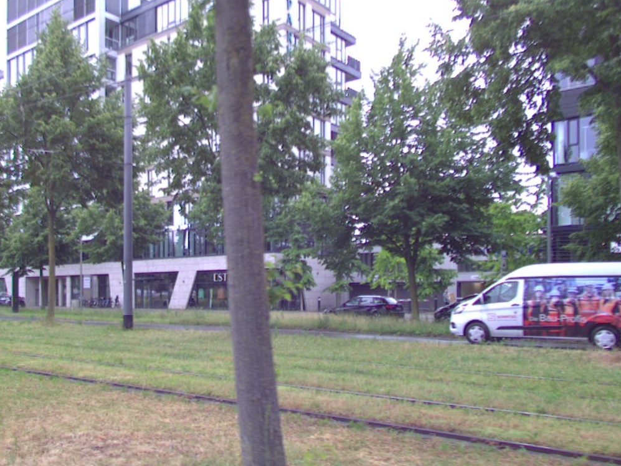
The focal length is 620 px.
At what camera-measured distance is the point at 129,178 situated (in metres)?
26.3

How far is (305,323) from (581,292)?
11545 mm

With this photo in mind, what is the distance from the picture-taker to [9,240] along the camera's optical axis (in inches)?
1820

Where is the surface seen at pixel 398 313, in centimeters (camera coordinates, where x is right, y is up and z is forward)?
(388, -349, 2832)

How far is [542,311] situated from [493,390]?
1019 centimetres

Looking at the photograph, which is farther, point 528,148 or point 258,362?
point 528,148

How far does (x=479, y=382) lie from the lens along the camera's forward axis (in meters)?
9.21

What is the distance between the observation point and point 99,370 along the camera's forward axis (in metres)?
9.99

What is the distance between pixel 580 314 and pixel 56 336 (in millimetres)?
15156

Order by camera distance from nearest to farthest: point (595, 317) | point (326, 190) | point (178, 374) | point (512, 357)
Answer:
point (178, 374)
point (512, 357)
point (595, 317)
point (326, 190)

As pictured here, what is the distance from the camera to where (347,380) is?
9.06m

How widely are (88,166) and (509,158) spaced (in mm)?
15258

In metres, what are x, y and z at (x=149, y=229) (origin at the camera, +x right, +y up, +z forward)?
(-10.08, 0.22, 38.07)

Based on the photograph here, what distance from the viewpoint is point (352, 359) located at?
1238 centimetres

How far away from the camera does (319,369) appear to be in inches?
423

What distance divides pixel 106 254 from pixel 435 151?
20346 millimetres

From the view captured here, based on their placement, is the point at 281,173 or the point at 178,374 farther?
the point at 281,173

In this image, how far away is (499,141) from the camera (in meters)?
14.5

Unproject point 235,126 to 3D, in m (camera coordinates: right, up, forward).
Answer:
(-0.37, 0.51, 3.07)

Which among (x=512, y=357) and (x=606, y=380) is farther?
(x=512, y=357)

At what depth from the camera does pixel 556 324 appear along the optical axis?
57.6 feet

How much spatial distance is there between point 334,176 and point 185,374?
786 inches

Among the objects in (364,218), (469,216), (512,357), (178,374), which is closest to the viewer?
(178,374)
